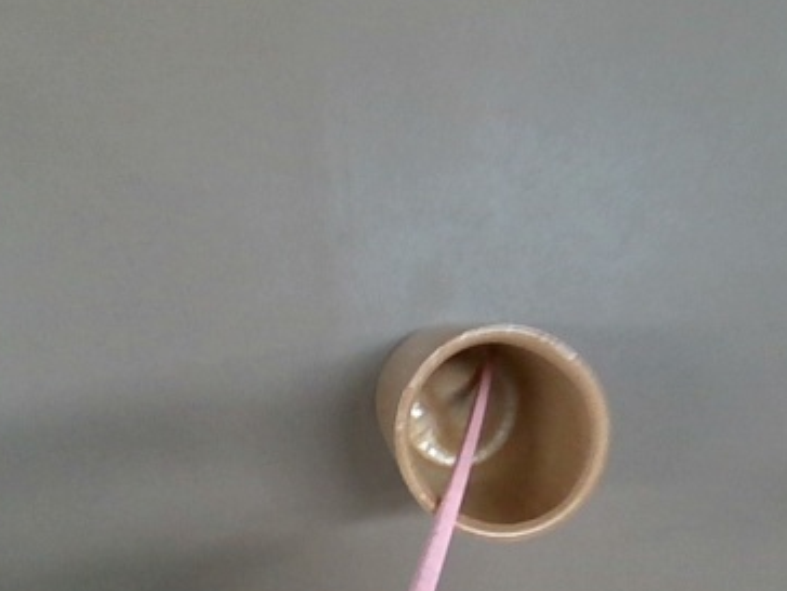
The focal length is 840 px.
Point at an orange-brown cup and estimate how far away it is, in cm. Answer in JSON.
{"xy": [543, 436], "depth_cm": 37.3}
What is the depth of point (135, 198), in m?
0.405
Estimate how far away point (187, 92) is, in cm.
40.3
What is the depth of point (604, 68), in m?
0.420
